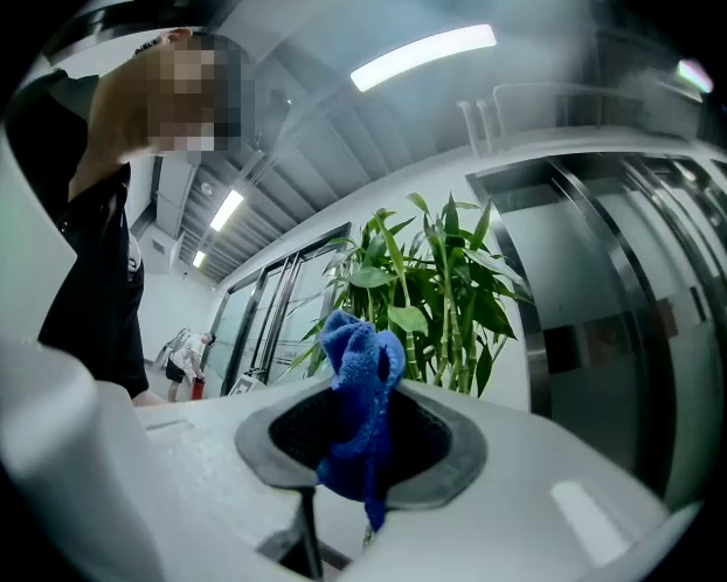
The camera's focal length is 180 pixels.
Prompt: What depth does the camera see the plant at <441, 298> at in metres? Number only.
Response: 0.40

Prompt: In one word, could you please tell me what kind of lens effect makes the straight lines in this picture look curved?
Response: Fisheye

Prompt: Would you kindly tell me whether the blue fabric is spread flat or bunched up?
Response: Bunched up

Prompt: Is the gap between the camera and the point at <316, 160> smaller than 1.3 m?
Response: no

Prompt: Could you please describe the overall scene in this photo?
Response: This is an indoor space with glass doors, white walls and long ceiling lights, seen over a pale surface. A blue cloth hangs in a dark gripper-like holder in front of a leafy green plant. A person in dark clothing with a pixelated face stands at the left, and another person bends over in the background.

Prompt: Find the distance between the cloth at <359, 403> and the camera. I need it in metres. Number only.
Response: 0.08

Prompt: How far from the camera would you say the point at <524, 271> is in metres? Number only.
Response: 0.65

